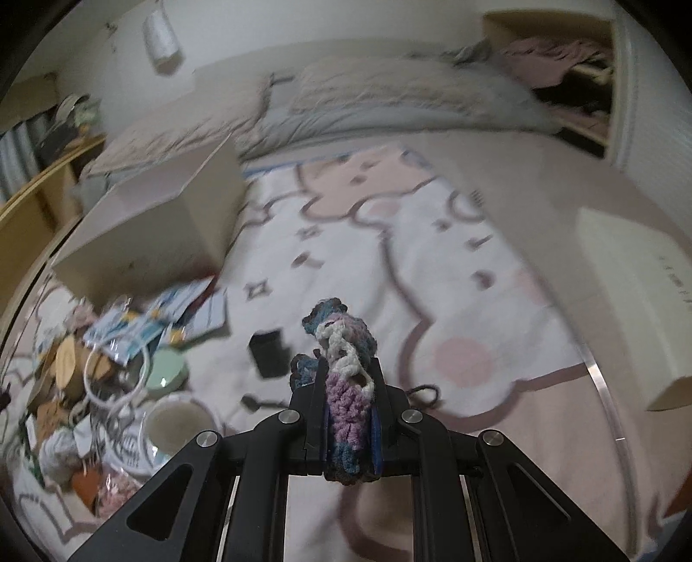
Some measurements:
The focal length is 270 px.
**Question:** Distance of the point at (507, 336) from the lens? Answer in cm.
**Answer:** 18.9 centimeters.

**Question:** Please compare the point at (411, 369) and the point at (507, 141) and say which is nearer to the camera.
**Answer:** The point at (411, 369).

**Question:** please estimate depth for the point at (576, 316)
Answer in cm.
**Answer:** 20.0 centimeters.

